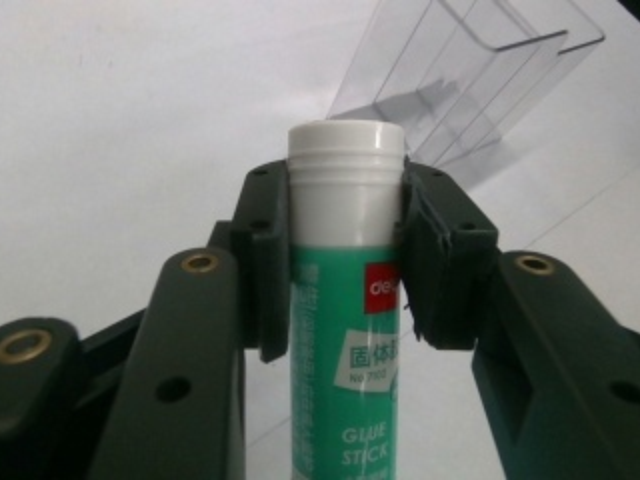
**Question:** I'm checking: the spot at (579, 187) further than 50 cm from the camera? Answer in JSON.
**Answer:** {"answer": false}

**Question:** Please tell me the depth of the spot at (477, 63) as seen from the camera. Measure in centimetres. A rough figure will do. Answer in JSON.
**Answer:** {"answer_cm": 19}

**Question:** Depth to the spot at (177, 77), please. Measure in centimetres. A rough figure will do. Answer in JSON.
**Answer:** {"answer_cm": 24}

